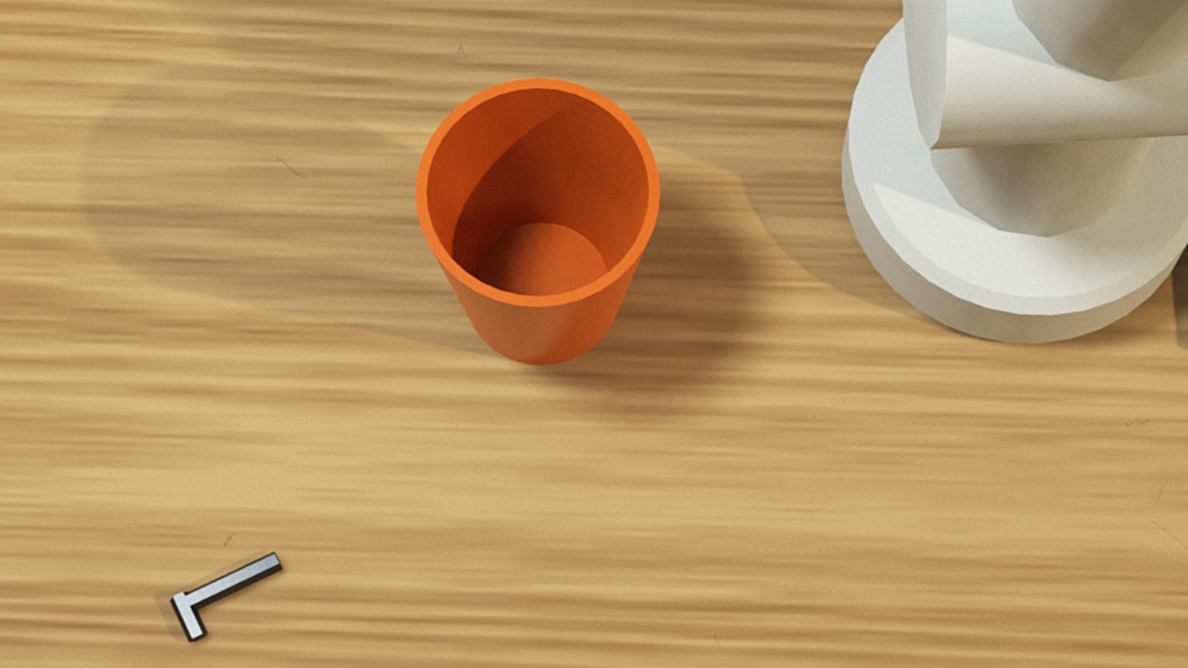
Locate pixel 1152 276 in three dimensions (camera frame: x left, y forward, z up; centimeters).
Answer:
(-16.4, 86.8, 1.7)

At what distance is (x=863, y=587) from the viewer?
0.871 meters

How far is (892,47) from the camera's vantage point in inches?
34.91

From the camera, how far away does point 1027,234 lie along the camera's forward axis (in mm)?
868

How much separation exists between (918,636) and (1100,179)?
14.5 cm

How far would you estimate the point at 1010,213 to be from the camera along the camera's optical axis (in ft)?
2.803

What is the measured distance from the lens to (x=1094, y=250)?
2.844 feet

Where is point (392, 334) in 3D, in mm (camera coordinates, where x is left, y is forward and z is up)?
(61, 895, 0)

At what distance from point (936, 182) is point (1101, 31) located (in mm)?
177

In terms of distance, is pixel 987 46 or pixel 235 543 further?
pixel 235 543

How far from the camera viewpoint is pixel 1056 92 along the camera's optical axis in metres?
0.746

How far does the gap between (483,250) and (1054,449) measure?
18.2 cm

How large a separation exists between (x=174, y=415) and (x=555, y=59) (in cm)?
16.2

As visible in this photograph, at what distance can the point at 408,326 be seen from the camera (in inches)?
35.26

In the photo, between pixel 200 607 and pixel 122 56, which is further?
pixel 122 56

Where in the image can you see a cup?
[538, 213]

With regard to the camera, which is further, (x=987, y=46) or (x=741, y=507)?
(x=741, y=507)

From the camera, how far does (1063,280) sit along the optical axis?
0.864m
